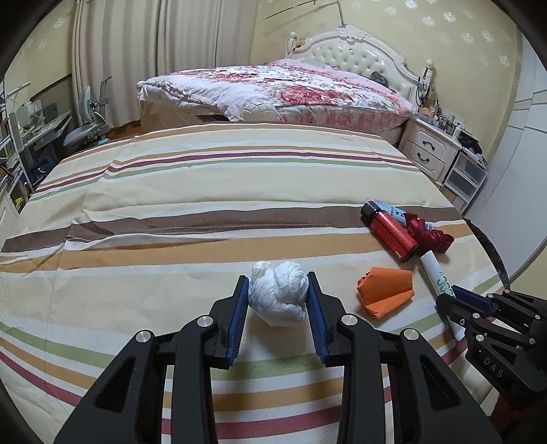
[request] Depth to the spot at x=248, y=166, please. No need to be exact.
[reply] around 10in
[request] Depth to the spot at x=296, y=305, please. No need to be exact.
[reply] around 4in
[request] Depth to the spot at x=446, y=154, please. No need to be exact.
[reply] around 49in
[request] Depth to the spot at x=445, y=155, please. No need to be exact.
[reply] around 49in
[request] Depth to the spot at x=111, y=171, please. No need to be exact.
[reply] around 9in
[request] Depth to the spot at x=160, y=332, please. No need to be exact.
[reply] around 4in
